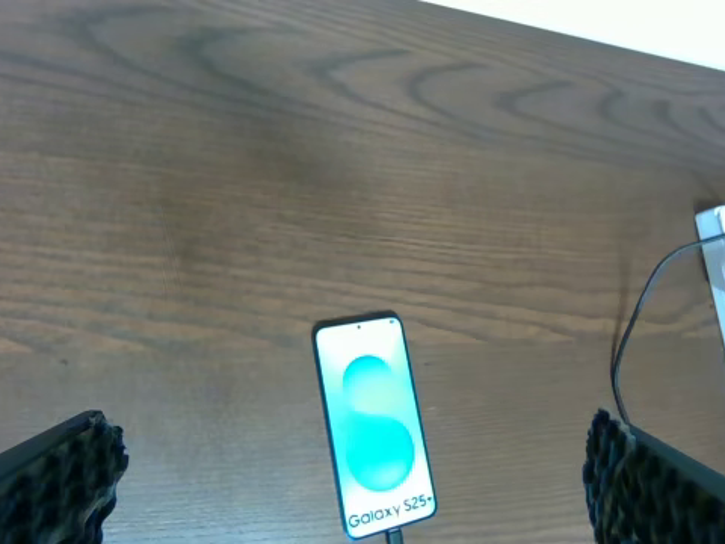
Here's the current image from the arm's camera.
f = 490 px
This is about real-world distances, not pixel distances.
The estimated distance from the spot at column 539, row 523 to the spot at column 546, row 278 is 21.6 centimeters.
Comparing how far the spot at column 539, row 523 and the spot at column 546, row 278 are from the camera, the farther is the spot at column 546, row 278.
The distance from the camera to the spot at column 301, row 224 comes out to 40.3 centimeters.
Between the spot at column 231, row 186 and the spot at column 623, row 221, the lens is nearest to the spot at column 231, row 186.
Taking depth into account, the spot at column 301, row 224 and the spot at column 231, row 186 are 6.3 centimeters apart.
Between the spot at column 706, row 174 and the spot at column 623, row 221, the distance is 16.4 centimeters.
